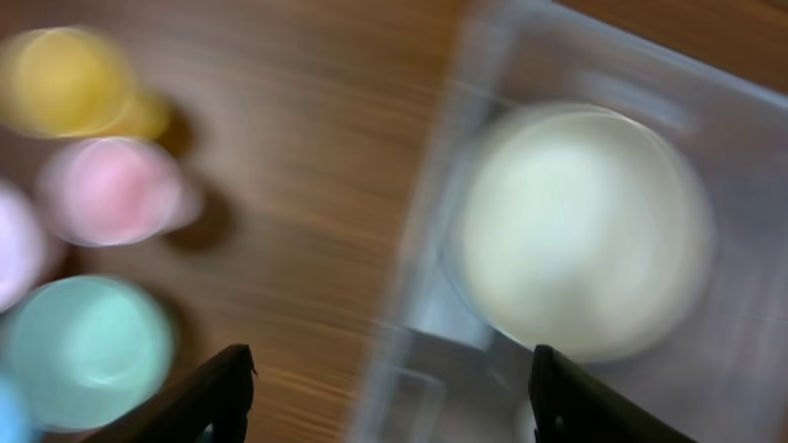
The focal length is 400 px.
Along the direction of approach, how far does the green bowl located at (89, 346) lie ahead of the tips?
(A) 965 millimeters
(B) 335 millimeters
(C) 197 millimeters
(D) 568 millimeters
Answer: C
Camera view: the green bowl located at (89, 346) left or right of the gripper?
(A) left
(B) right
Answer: A
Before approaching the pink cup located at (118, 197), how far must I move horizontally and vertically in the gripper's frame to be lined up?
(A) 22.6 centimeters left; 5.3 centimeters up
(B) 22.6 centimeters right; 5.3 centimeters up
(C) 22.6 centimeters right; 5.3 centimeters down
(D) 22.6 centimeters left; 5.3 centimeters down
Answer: D
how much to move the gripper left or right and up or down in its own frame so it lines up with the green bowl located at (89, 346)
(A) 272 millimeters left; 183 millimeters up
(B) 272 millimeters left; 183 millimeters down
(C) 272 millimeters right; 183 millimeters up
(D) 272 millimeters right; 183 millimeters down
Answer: B
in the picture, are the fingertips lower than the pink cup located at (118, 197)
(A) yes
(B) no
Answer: A
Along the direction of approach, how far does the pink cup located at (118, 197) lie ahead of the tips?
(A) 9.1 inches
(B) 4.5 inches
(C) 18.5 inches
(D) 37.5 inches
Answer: A
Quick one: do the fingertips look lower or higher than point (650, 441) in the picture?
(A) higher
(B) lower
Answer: A
